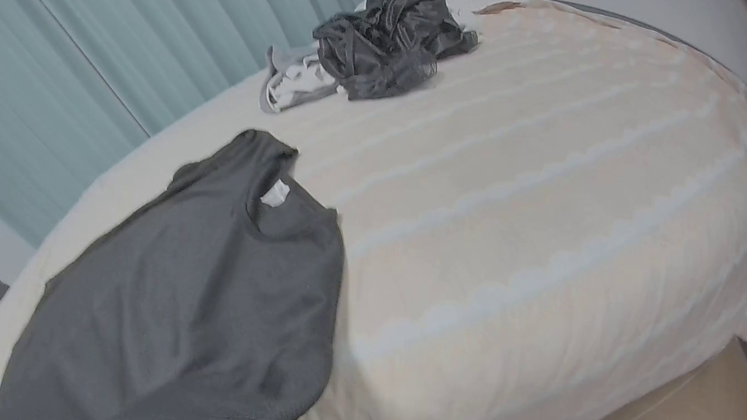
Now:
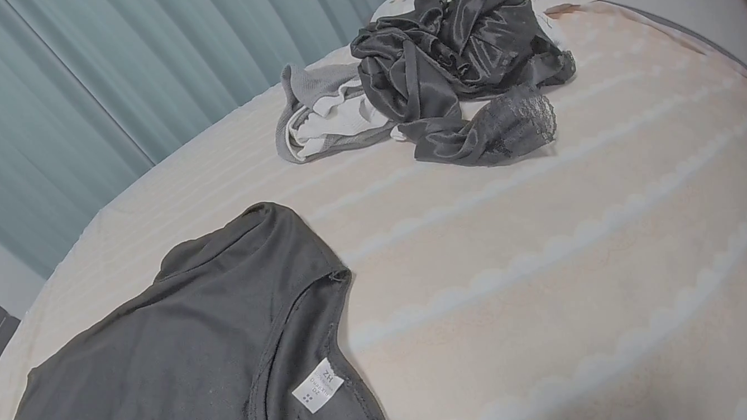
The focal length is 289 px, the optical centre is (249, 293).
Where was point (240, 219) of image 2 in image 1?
[231, 143]
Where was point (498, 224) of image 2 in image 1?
[385, 120]
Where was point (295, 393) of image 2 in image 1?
[261, 200]
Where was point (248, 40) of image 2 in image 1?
[243, 29]
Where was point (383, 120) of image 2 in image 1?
[332, 80]
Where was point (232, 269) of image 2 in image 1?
[225, 165]
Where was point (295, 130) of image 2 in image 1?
[273, 89]
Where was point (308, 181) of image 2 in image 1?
[279, 120]
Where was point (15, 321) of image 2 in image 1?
[5, 287]
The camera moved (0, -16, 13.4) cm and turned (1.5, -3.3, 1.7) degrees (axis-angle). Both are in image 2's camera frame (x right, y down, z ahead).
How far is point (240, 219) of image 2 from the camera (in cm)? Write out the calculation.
Match in image 1: (231, 143)
Lens distortion: too large to triangulate
Estimated depth ≈ 32.8 cm
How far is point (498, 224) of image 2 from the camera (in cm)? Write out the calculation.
Match in image 1: (385, 120)
Lens distortion: too large to triangulate
Estimated depth ≈ 16.4 cm
